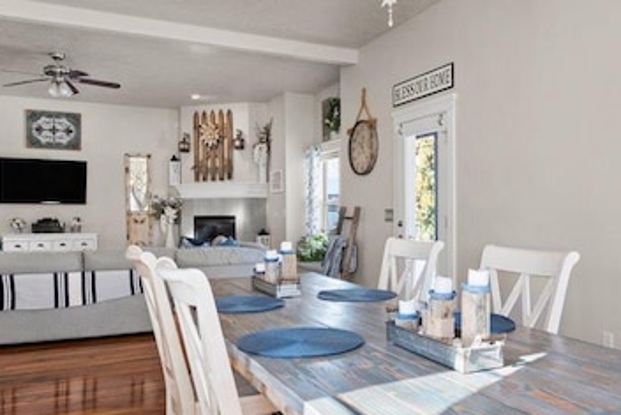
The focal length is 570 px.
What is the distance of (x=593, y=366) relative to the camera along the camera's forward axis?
1.34 meters

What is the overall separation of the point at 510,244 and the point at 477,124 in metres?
0.95

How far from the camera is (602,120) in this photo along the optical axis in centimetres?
300

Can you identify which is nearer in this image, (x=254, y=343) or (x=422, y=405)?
(x=422, y=405)

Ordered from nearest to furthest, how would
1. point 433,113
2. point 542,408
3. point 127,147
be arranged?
1. point 542,408
2. point 433,113
3. point 127,147

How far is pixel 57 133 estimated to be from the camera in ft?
29.8

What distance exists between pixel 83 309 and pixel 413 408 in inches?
172

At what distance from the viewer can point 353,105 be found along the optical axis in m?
6.17

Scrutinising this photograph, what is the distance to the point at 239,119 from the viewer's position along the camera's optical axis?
916cm

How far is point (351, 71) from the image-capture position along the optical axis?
6168mm

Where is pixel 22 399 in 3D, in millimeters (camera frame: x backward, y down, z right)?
(-3578, 1107, -1640)

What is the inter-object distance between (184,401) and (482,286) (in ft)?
3.47

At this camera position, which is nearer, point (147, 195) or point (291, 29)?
point (291, 29)

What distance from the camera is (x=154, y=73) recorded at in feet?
23.8

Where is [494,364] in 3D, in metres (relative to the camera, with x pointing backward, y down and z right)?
(-1.35, 0.38, 0.45)

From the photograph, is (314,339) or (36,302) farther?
(36,302)

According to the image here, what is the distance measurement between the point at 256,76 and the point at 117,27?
250 centimetres

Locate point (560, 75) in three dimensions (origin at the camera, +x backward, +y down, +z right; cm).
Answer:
(-331, -81, 153)

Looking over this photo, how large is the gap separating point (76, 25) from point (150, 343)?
266 cm

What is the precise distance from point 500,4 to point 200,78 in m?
4.58

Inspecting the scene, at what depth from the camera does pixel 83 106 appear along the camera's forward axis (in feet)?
30.2

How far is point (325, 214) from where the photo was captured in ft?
25.6

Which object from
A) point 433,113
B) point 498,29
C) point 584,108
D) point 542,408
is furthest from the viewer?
point 433,113
